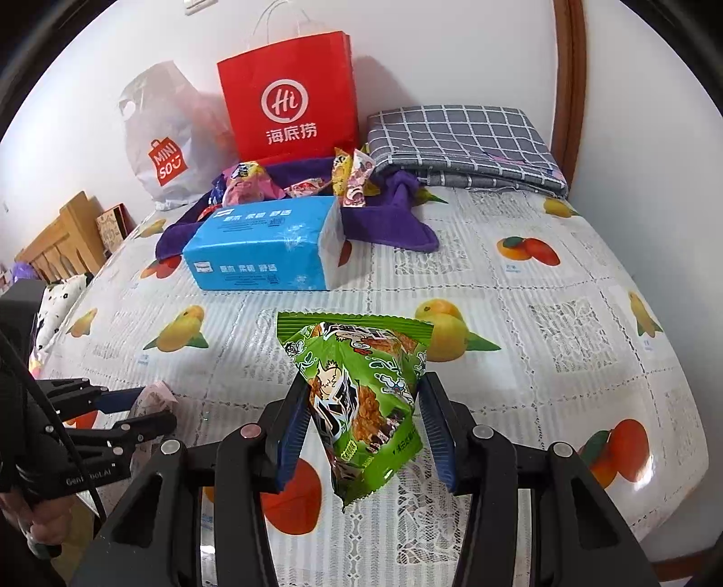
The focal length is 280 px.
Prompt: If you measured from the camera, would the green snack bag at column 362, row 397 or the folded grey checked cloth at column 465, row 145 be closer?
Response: The green snack bag

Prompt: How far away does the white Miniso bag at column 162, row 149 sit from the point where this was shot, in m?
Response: Approx. 0.370 m

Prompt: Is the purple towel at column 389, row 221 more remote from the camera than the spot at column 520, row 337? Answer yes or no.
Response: Yes

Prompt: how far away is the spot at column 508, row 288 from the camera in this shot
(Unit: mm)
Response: Approx. 240 mm

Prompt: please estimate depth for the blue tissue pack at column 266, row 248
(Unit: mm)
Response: Approx. 226 mm

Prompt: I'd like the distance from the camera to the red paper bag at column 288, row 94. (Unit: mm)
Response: Approx. 350 mm

